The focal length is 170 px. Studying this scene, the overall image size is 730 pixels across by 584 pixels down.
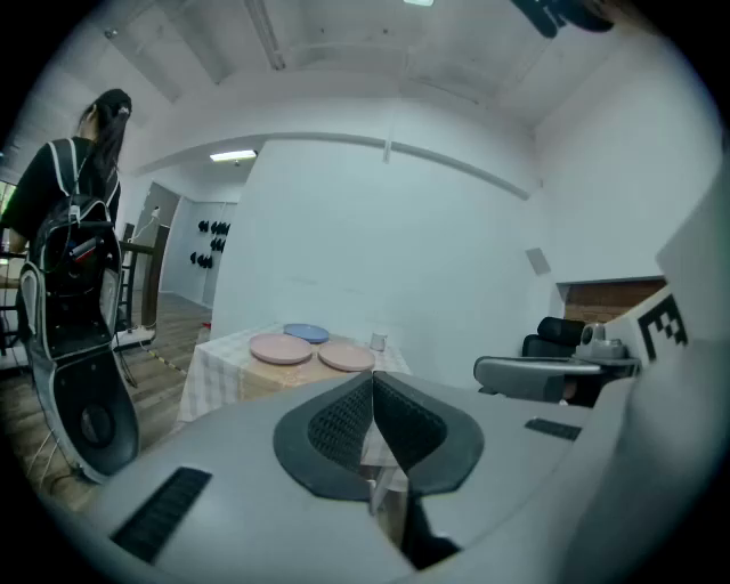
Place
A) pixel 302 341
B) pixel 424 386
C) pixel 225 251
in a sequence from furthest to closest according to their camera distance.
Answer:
pixel 225 251
pixel 302 341
pixel 424 386

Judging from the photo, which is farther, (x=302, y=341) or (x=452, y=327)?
(x=452, y=327)

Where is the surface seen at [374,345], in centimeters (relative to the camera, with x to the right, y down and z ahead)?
(3.2, 30.4, 90.4)

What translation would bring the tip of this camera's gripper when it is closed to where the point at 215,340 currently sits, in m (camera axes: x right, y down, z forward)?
(-0.599, 0.145, 0.405)

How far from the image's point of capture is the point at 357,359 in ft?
2.258

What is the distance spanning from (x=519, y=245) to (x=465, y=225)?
52.5 cm

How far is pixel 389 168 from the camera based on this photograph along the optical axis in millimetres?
1063

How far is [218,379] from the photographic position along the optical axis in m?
0.433

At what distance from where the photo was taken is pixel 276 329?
0.867 metres

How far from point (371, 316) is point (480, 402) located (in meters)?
0.984

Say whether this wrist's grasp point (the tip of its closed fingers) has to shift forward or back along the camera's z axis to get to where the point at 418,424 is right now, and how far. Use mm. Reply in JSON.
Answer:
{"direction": "back", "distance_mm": 44}

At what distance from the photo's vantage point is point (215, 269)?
307.1 cm

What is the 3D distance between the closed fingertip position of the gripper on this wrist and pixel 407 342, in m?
0.995

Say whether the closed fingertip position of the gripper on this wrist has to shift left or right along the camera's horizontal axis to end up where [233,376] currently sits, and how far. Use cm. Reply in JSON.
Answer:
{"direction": "left", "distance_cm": 44.2}

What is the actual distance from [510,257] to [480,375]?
1.386 m

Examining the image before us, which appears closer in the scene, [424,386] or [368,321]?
[424,386]

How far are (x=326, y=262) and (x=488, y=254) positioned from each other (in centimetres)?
111.9

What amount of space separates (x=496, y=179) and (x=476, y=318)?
1.133 m

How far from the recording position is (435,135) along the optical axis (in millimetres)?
1047

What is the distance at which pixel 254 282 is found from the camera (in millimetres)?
1024

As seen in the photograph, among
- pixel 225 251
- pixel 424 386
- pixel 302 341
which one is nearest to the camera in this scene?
pixel 424 386

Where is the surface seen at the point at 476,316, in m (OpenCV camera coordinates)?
(0.733, 0.187, 1.053)

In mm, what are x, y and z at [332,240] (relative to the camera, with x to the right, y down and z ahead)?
(-228, -309, 1043)

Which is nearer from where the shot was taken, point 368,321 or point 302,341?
point 302,341

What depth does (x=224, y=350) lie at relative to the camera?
0.475 m

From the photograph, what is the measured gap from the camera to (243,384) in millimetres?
430

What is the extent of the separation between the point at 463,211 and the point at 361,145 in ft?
2.964
